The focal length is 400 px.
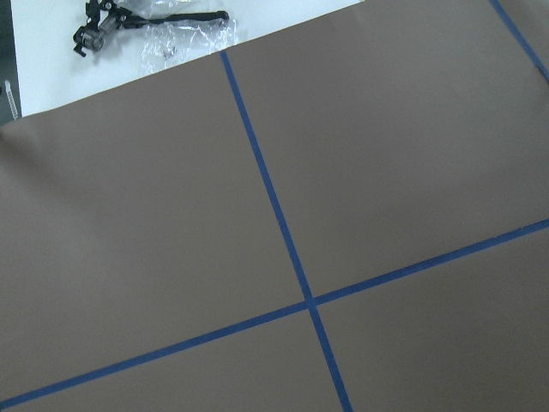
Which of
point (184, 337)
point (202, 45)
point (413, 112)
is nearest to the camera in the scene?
point (184, 337)

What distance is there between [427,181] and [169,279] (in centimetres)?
34.8

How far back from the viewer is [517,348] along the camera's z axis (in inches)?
17.14

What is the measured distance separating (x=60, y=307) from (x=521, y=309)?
21.76 inches

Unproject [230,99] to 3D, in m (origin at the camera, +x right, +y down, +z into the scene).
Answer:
(-0.064, -0.156, 0.571)

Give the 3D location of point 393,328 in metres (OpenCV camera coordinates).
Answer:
(0.135, 0.137, 0.456)

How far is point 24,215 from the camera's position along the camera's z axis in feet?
1.81

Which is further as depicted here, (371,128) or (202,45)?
(202,45)

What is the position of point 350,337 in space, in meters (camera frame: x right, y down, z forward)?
(0.087, 0.149, 0.458)

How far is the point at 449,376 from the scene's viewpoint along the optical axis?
43.5 centimetres

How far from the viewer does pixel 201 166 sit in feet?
1.79

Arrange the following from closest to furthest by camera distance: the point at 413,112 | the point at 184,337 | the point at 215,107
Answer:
the point at 184,337 → the point at 413,112 → the point at 215,107

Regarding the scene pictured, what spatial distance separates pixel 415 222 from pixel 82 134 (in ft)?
1.57

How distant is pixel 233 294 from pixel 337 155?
22.3cm

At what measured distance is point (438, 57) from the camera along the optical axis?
55.4cm

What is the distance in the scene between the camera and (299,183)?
52.2 cm

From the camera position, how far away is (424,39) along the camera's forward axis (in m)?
0.57

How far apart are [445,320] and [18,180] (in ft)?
1.96

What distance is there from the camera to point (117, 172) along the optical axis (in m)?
0.56

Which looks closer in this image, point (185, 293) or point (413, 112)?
point (185, 293)

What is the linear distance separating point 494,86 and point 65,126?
0.61 metres

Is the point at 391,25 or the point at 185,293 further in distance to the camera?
the point at 391,25

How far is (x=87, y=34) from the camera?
697 millimetres
